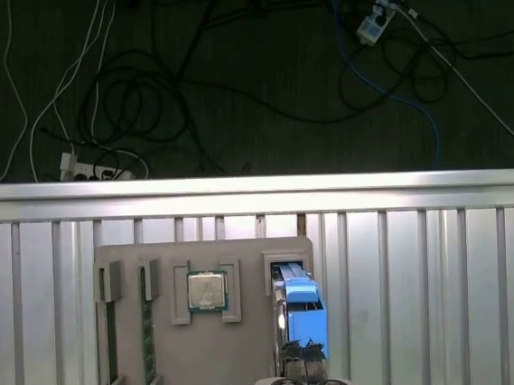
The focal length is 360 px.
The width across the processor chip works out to 3.4 centimetres.
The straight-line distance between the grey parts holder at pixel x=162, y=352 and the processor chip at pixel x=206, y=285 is 7.9 centimetres.
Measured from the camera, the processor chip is 32.3 centimetres away.
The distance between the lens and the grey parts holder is 33.4 centimetres.
